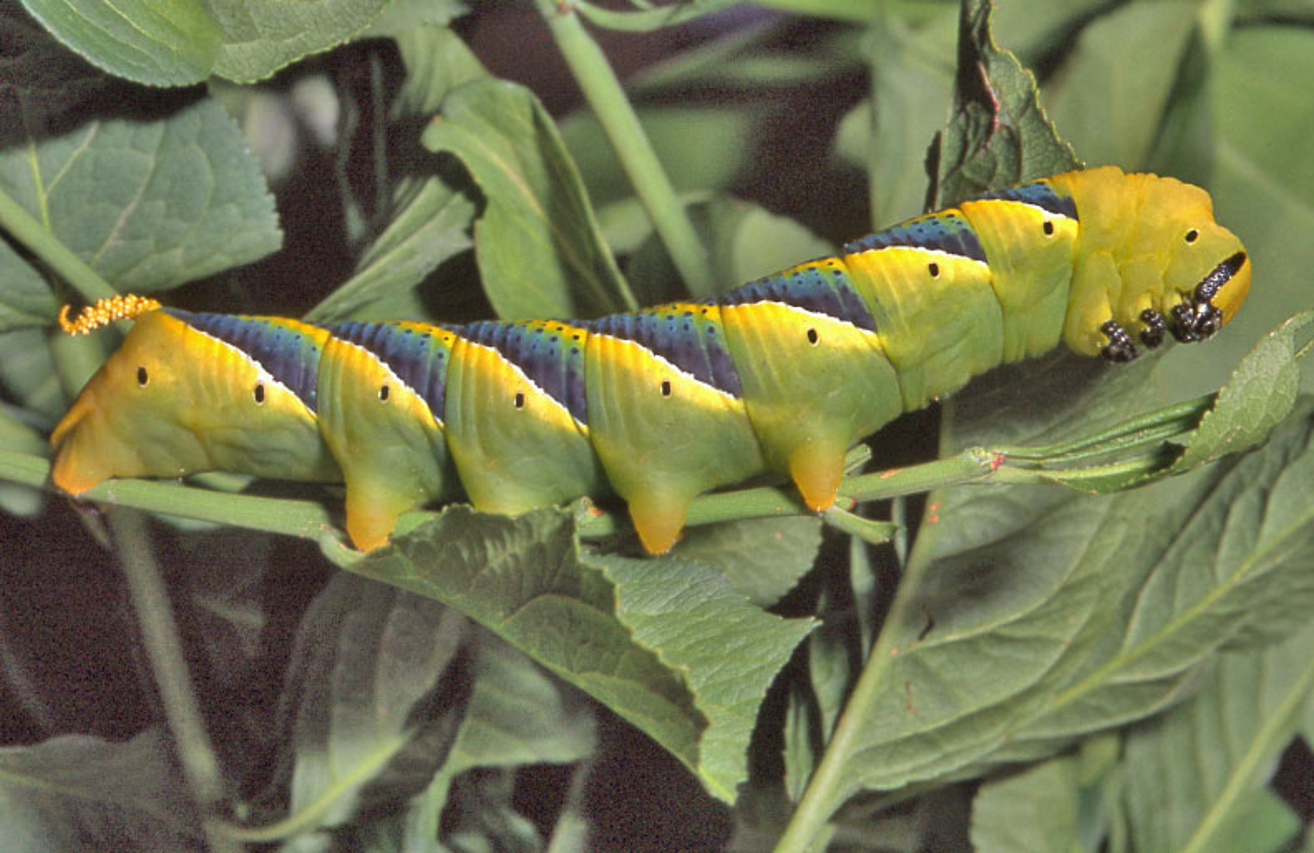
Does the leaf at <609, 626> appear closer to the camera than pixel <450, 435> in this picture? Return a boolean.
true
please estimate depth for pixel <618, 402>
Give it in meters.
About 0.184 m from the camera.
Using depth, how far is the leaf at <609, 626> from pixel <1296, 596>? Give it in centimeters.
~10.5 cm
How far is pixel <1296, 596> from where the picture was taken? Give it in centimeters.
Pixel <1296, 596> sits about 21.4 cm away.
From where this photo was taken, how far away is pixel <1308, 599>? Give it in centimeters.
The camera is 21.5 cm from pixel <1308, 599>.
